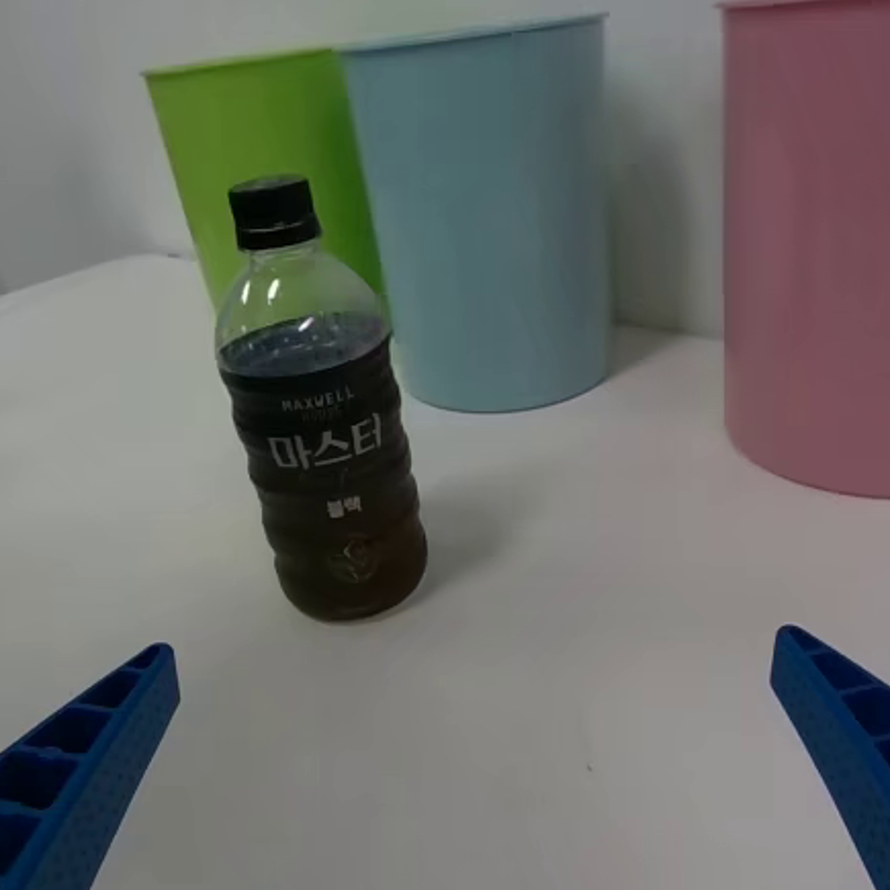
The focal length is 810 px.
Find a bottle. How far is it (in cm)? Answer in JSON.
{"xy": [305, 365], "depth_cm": 29.2}
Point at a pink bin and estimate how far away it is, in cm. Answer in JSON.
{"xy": [848, 146], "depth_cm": 32.0}
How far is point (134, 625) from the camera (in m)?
0.365
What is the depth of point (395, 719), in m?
0.298
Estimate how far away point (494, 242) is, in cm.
46.3
